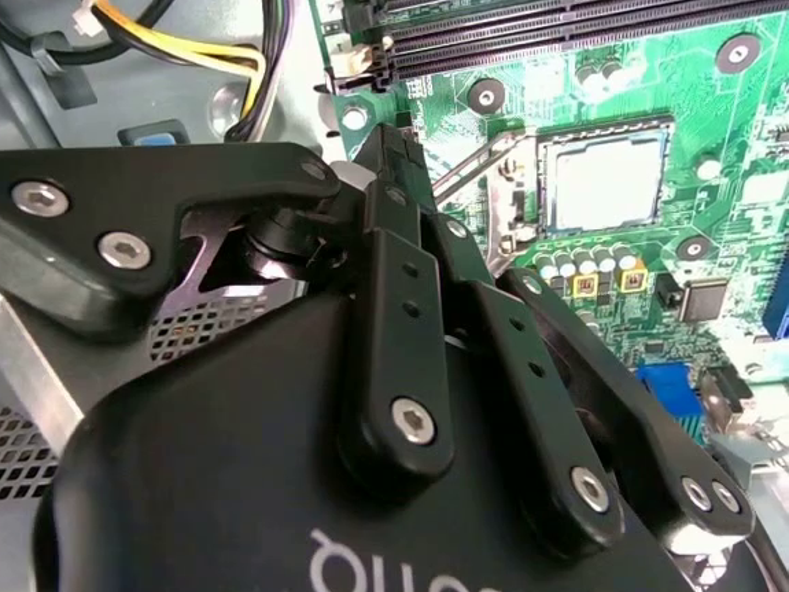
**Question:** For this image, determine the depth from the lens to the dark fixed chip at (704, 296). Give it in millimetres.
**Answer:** 223 millimetres

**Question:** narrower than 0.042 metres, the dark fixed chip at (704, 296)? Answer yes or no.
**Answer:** Yes

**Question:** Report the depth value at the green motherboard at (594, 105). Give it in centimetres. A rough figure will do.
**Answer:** 18 centimetres

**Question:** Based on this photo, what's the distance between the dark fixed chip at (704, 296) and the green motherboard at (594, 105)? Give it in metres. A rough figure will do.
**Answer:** 0.10 metres

